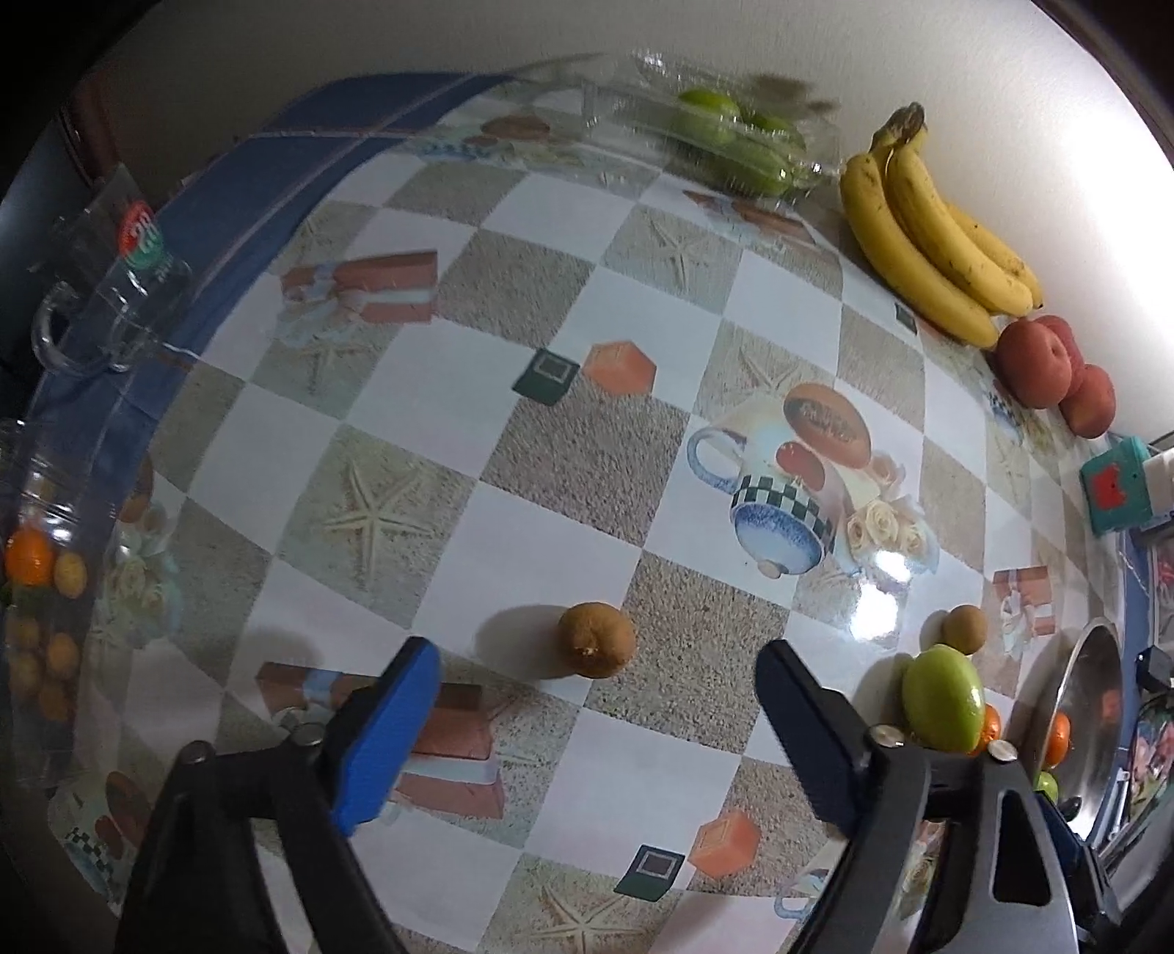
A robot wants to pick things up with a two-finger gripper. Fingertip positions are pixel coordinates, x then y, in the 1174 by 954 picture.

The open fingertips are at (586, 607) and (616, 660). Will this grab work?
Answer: No

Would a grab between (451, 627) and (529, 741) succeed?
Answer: No

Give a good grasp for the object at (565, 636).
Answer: [[585, 705], [599, 572]]

